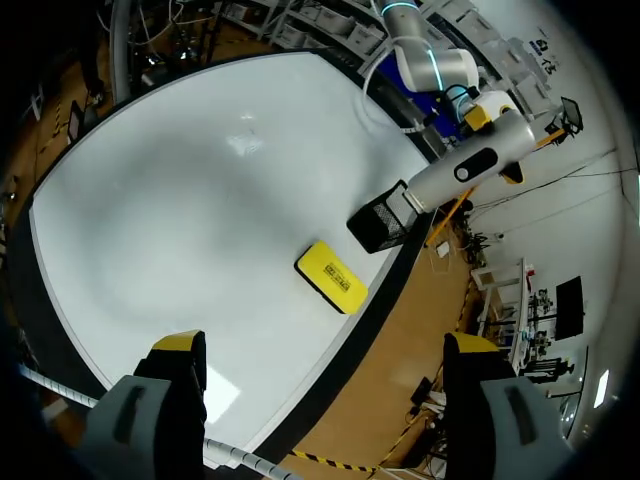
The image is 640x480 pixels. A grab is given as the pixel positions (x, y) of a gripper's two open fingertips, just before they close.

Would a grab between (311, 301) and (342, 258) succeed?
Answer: Yes

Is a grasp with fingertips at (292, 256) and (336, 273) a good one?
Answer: No

